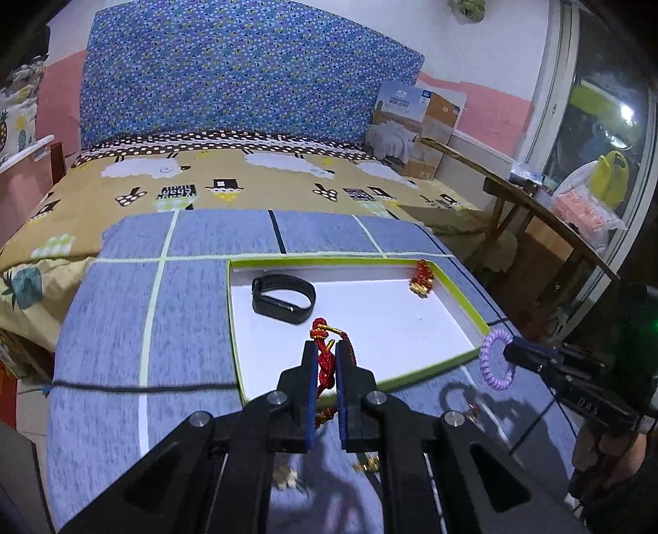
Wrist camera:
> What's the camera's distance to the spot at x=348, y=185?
83.9 cm
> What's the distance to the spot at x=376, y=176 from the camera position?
106.7 cm
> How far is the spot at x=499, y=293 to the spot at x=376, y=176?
87.9 cm
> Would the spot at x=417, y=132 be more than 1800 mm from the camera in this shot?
nope
